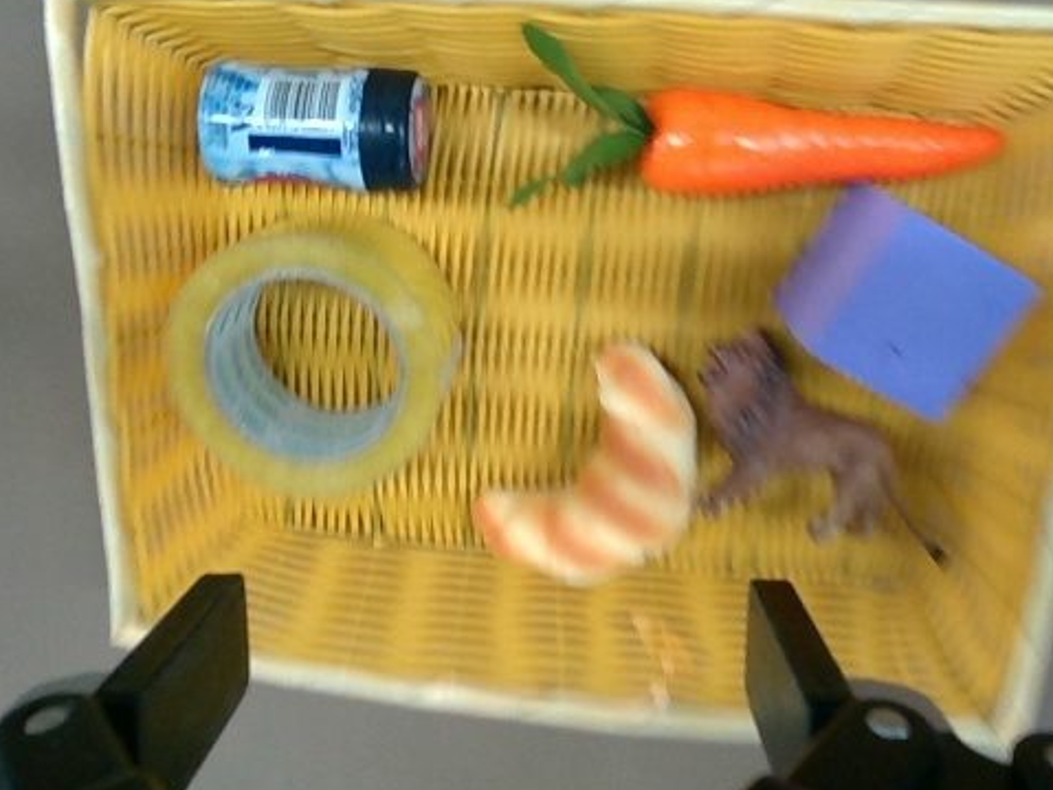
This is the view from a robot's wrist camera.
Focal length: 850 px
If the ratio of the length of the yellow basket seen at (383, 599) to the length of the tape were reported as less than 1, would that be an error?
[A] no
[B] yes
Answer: B
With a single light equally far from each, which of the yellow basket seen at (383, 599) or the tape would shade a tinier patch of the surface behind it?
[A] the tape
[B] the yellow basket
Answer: A
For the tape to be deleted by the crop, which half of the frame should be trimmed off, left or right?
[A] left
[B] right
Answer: A
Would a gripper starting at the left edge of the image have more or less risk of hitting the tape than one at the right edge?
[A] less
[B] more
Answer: B
